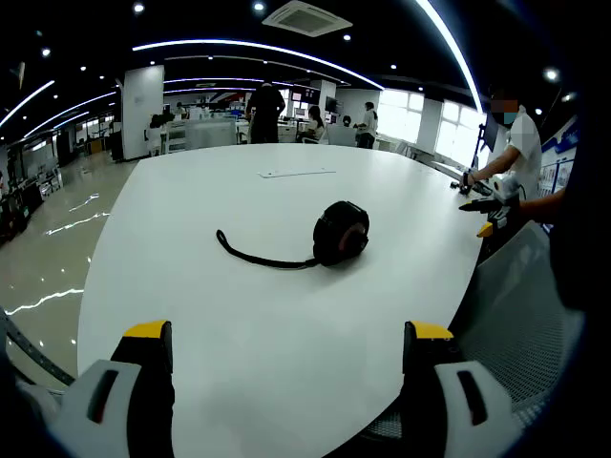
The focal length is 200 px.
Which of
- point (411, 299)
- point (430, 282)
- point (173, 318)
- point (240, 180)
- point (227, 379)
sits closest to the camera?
point (227, 379)

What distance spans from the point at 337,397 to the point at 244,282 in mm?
174

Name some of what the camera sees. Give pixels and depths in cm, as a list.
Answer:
- tape measure (341, 233): 26.0 cm

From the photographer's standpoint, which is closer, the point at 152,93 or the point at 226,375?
the point at 226,375

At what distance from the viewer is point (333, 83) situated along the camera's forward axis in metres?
5.95

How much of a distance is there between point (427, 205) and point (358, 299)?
1.811 feet

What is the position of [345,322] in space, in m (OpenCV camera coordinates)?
(0.055, 0.104, 0.211)

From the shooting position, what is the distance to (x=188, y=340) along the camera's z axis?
0.541ft

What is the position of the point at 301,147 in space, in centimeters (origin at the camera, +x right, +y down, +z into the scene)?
(2.7, -51.6, 114.6)

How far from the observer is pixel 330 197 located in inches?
20.27

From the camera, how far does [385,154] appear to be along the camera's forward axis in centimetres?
164.1

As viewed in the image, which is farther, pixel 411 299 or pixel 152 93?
pixel 152 93

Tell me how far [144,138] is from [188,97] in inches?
92.30

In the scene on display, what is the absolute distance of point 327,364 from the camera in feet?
0.55

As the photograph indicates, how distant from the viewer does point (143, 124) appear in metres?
3.48

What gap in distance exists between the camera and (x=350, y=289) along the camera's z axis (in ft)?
0.84

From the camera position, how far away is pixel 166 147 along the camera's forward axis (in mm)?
2291

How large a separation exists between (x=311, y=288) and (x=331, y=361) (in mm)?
101
